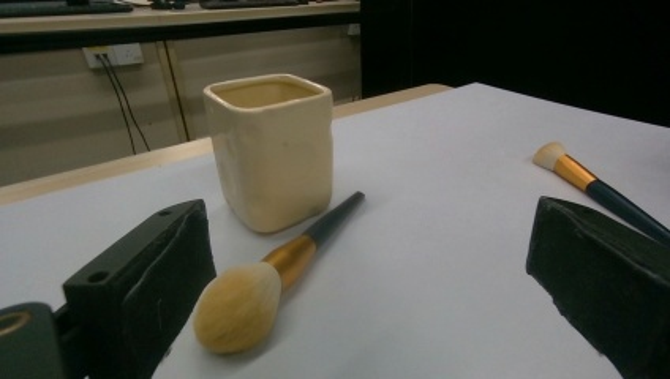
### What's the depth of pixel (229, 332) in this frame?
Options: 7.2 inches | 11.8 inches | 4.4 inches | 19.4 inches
7.2 inches

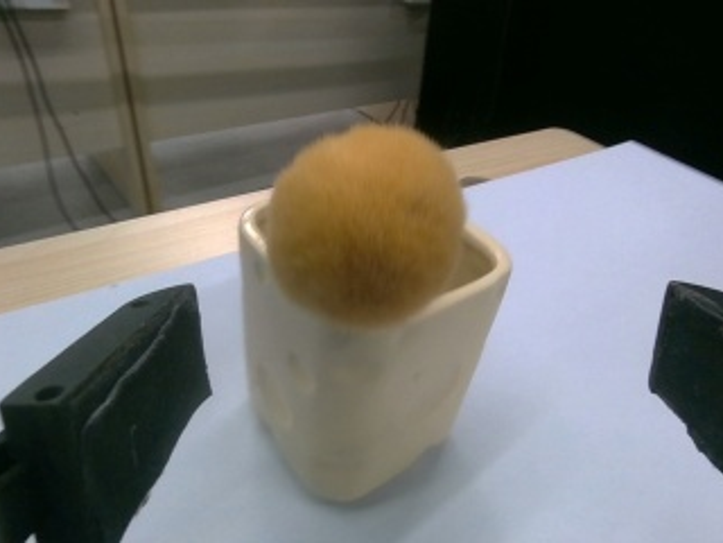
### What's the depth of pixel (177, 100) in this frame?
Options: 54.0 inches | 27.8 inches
54.0 inches

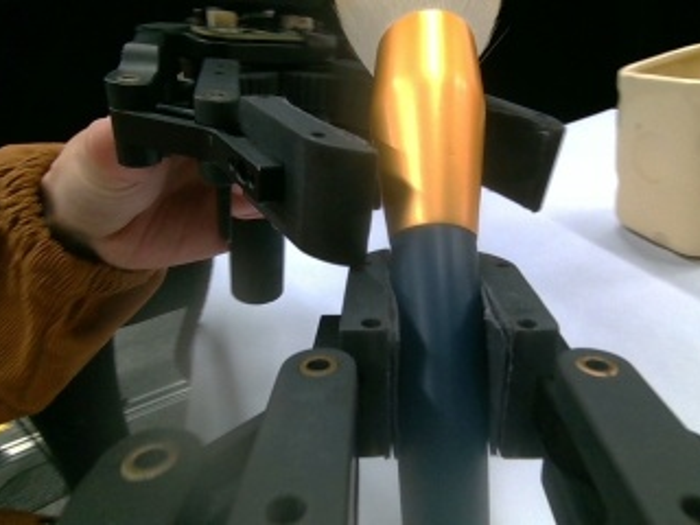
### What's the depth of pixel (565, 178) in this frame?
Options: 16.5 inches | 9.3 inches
16.5 inches

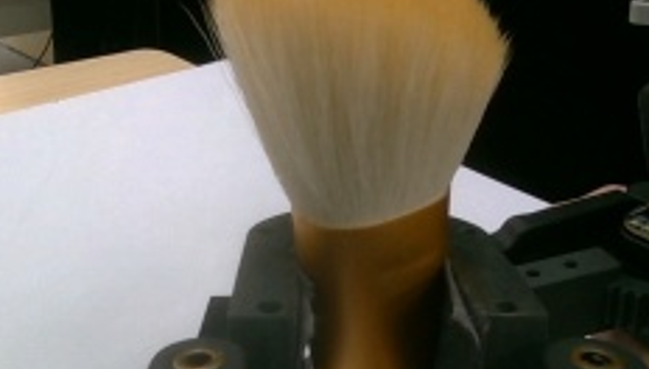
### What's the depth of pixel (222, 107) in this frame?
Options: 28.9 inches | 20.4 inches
20.4 inches

